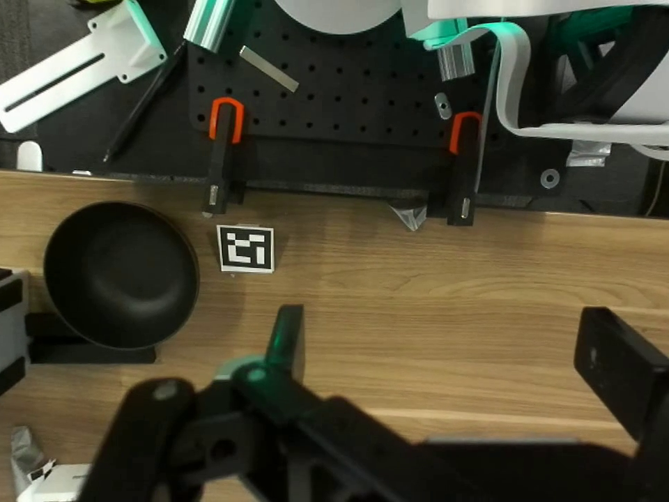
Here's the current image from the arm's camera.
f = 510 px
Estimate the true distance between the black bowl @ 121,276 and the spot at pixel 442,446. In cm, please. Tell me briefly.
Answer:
roughly 60.6 cm
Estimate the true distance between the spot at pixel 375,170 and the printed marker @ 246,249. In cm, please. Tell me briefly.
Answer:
roughly 20.3 cm
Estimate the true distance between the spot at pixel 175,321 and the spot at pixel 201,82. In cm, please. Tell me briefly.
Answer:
roughly 28.5 cm
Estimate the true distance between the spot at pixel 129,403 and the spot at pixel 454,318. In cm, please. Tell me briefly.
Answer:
roughly 59.2 cm
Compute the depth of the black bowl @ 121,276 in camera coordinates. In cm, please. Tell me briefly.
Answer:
63.4 cm, roughly.
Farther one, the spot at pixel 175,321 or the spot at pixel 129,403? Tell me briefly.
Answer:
The spot at pixel 175,321 is the farther one.
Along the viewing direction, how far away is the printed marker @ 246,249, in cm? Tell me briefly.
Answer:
Estimated at 61.8 cm.
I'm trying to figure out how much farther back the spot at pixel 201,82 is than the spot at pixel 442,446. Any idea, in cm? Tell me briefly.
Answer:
My estimate is 37.4 cm.
